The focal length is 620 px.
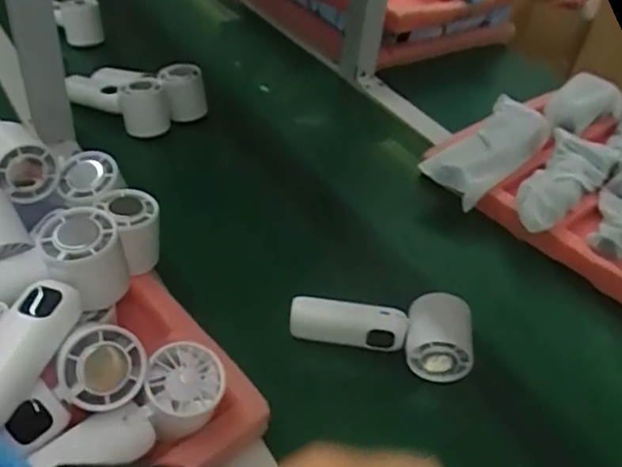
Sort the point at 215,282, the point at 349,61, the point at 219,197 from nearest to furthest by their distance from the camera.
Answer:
the point at 349,61, the point at 219,197, the point at 215,282

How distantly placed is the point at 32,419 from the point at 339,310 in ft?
0.814

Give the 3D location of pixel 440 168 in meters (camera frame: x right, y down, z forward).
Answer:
(0.140, -0.071, 0.668)

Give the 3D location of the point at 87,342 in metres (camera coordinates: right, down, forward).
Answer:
(-0.142, 0.069, 0.392)

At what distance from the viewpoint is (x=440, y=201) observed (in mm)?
726

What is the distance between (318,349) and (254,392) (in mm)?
114

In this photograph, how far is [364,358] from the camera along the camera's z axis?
1.763ft

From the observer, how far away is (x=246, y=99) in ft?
3.201

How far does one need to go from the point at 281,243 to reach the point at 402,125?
38.0 cm

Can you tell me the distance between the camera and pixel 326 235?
1189mm

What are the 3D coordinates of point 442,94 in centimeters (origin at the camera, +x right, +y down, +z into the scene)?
(21.8, -22.9, 101.8)

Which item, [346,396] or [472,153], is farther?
[472,153]

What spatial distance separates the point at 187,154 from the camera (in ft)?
2.917

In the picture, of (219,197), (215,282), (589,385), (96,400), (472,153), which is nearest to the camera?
(96,400)

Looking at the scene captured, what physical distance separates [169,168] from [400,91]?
0.375 meters

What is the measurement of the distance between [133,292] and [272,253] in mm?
759

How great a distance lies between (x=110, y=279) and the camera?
0.432 m

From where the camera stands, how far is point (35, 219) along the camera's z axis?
1.765 ft

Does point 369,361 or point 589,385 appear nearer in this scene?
point 369,361

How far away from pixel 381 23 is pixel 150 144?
0.360m

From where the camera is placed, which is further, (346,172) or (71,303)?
(346,172)

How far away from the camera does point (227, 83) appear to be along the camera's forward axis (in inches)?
34.77

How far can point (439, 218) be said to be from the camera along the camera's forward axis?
733mm
